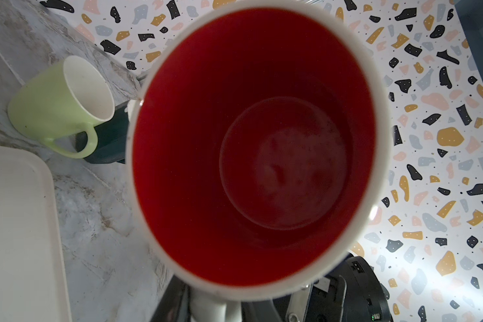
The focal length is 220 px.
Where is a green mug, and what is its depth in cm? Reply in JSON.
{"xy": [64, 101], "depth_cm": 25.1}
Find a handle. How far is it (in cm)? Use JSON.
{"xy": [92, 138], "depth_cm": 27.4}
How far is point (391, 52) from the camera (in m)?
0.649
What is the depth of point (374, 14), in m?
0.660
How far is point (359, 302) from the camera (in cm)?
19.8
